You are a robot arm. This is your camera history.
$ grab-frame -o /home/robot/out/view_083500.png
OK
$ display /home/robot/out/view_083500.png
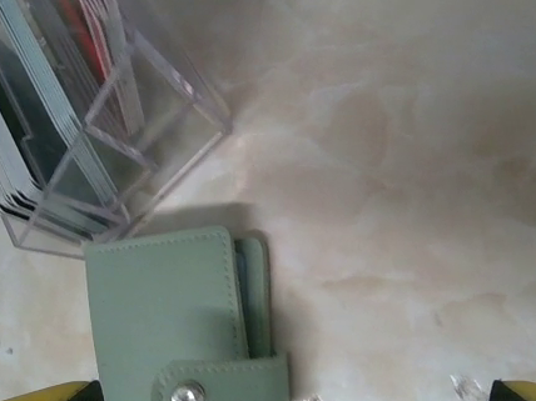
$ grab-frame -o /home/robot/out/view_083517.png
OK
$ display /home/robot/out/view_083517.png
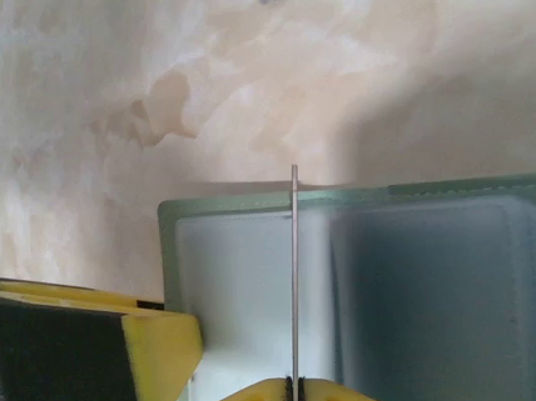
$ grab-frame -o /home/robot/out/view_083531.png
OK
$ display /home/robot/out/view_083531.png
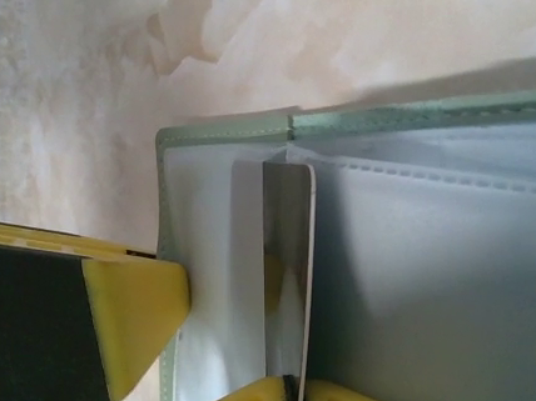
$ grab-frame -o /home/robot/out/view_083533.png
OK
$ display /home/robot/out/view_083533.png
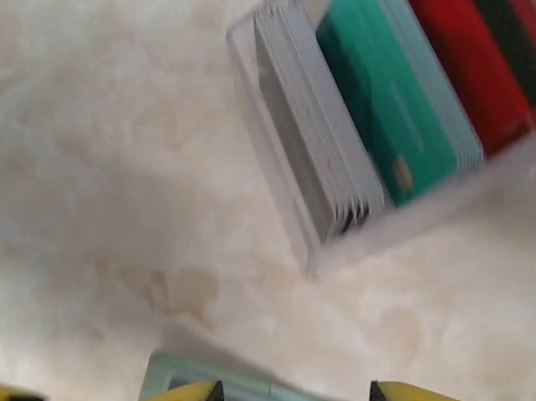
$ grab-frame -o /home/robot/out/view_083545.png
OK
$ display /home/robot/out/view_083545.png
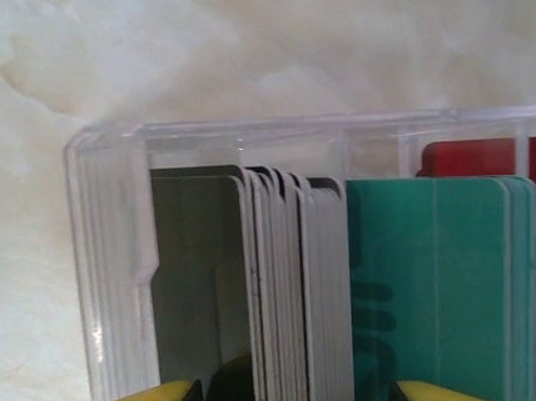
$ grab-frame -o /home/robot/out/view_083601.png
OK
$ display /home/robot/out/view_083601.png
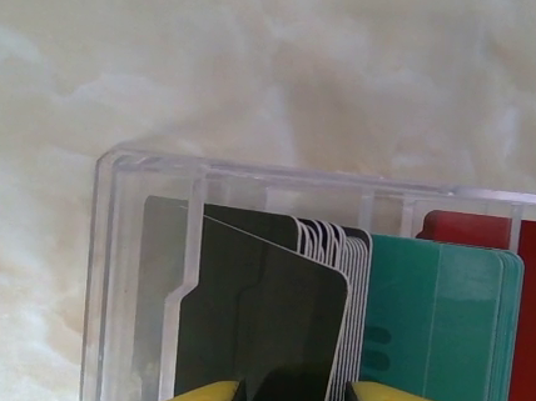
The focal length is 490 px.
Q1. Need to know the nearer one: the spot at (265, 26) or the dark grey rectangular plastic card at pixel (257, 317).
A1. The dark grey rectangular plastic card at pixel (257, 317)

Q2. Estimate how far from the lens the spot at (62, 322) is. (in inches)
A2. 5.1 in

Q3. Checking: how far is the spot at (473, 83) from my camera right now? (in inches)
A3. 6.5 in

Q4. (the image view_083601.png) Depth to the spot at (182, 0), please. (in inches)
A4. 5.3 in

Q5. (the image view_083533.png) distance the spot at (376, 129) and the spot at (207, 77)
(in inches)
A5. 4.5 in

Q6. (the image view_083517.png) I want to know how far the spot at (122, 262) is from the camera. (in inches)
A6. 8.7 in

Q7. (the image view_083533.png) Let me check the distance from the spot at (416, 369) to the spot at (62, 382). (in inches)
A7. 7.3 in

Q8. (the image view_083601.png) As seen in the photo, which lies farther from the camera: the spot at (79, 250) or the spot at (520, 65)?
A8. The spot at (520, 65)

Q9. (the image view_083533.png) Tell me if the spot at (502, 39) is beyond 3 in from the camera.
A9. Yep

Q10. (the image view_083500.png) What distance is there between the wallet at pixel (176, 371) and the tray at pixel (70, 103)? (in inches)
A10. 3.4 in

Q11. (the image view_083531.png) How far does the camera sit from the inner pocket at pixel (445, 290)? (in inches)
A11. 3.1 in

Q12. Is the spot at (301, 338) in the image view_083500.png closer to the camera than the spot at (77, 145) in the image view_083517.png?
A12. Yep

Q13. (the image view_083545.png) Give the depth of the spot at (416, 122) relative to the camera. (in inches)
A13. 5.7 in

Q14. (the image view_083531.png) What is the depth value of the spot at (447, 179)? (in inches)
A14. 3.1 in

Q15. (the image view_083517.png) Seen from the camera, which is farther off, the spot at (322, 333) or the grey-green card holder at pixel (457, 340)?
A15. The spot at (322, 333)

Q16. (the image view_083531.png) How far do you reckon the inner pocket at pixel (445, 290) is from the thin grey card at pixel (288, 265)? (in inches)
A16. 1.3 in

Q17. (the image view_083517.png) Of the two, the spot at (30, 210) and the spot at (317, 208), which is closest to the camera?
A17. The spot at (317, 208)

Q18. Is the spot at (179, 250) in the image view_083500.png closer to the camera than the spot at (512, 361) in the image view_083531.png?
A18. Nope

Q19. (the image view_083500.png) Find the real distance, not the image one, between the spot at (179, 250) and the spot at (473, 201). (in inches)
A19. 4.0 in

